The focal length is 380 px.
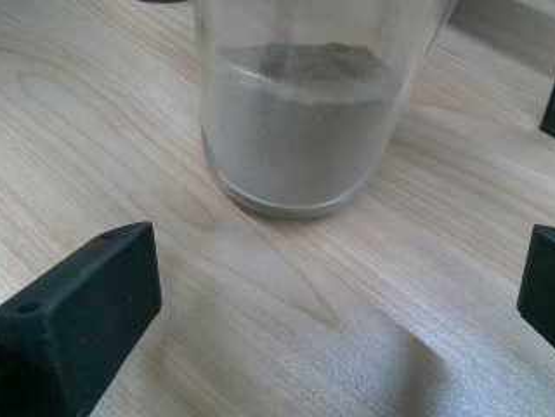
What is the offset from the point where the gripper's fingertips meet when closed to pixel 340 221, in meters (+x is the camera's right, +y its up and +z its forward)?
(0.009, 0.001, 0.042)

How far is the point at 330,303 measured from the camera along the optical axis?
133mm

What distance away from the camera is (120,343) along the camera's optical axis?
78 mm

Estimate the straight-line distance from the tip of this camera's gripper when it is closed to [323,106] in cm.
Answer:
3.6

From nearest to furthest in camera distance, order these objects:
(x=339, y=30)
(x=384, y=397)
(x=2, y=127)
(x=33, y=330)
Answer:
1. (x=33, y=330)
2. (x=339, y=30)
3. (x=384, y=397)
4. (x=2, y=127)

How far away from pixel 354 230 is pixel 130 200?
3.48 inches

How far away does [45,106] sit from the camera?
0.173 metres

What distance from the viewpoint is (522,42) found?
0.858ft

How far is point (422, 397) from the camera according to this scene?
0.117 meters

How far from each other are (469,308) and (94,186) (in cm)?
15.1

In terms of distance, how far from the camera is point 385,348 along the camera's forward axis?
0.411ft

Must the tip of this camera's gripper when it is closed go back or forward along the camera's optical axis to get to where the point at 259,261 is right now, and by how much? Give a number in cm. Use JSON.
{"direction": "forward", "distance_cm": 2.8}

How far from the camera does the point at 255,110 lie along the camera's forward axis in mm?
112

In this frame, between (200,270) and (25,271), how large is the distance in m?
0.056

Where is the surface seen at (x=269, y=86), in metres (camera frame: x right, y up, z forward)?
(-0.002, 0.034, 0.104)

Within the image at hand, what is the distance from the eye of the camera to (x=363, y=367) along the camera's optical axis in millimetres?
121

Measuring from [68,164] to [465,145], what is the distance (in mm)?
184

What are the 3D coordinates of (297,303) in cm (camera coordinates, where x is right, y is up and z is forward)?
(0.7, -3.3, 13.2)

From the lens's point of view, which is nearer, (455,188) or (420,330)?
(420,330)

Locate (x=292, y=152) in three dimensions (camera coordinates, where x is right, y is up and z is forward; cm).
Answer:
(0.5, 1.8, 12.0)

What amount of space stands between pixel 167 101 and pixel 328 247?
0.105m

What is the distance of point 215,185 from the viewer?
158 millimetres

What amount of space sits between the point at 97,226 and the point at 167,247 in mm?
27

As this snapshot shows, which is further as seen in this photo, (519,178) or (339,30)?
(519,178)

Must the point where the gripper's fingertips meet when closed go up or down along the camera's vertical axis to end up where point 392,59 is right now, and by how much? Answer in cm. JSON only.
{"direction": "up", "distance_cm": 4.7}

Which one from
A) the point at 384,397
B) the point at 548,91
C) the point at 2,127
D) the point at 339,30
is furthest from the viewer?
the point at 548,91

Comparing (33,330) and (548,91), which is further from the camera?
(548,91)
